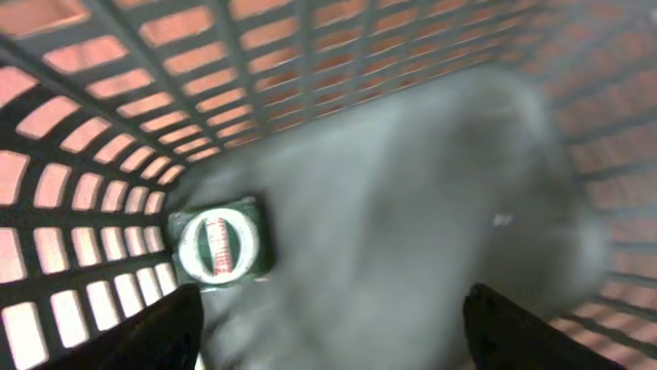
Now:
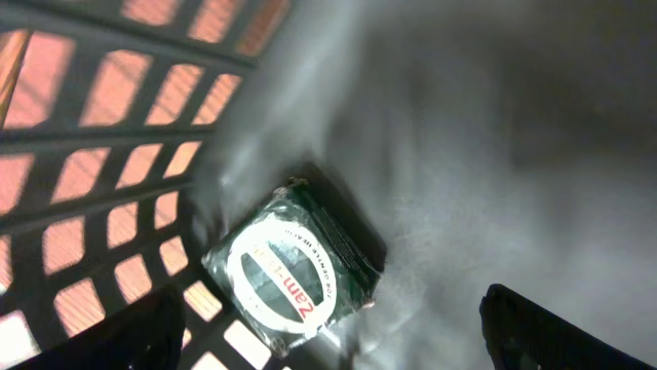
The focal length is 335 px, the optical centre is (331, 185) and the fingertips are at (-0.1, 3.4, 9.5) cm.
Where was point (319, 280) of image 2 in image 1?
[240, 255]
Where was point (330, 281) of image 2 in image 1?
[245, 257]
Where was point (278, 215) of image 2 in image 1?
[240, 210]
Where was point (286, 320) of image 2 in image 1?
[203, 272]
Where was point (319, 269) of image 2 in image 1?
[244, 249]
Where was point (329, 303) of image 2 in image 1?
[238, 270]
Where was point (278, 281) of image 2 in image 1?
[213, 247]
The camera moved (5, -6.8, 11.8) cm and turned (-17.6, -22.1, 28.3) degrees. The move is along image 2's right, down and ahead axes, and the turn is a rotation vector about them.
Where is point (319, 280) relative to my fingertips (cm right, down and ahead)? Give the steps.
Same point in image 1: (240, 255)
Lens distortion: small
With the camera's turn undone = (240, 255) rotated by (17.6, 22.1, -28.3) degrees = (385, 156)
Parallax in y = 156 - 280 = -124 px
Pixels from centre = 156 - 185 = -29 px
Depth = (focal length · move down - pixels from centre · move ahead) / parallax = (335 · (-6.8) - (-29) · 11.8) / (-124) = (-2278 - (-342.2)) / (-124) = -1935.8 / (-124) = 15.6 cm
Right of the camera = (x - centre x) · depth / focal length = (319 - 331) · 15.6 / 335 = -0.6 cm
Down from the camera = (y - centre y) · depth / focal length = (280 - 185) · 15.6 / 335 = 4.4 cm
From the fingertips = (right, down, depth) - fingertips = (-0.6, 4.4, 15.6) - (-0.1, 3.4, 9.5) = (-0.5, 1.0, 6.1) cm
Between the fingers? no
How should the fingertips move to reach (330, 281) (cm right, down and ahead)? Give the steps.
Same point in image 1: (245, 257)
Lens distortion: small
With the camera's turn undone = (245, 257) rotated by (17.6, 22.1, -28.3) degrees = (391, 155)
Parallax in y = 155 - 281 = -126 px
Pixels from centre = 155 - 185 = -30 px
Depth = (focal length · move down - pixels from centre · move ahead) / parallax = (335 · (-6.8) - (-30) · 11.8) / (-126) = (-2278 - (-354)) / (-126) = -1924 / (-126) = 15.3 cm
Right of the camera = (x - centre x) · depth / focal length = (330 - 331) · 15.3 / 335 = 0.0 cm
Down from the camera = (y - centre y) · depth / focal length = (281 - 185) · 15.3 / 335 = 4.4 cm
From the fingertips = (right, down, depth) - fingertips = (0.0, 4.4, 15.3) - (-0.1, 3.4, 9.5) = (0.1, 1.0, 5.8) cm
Between the fingers? no
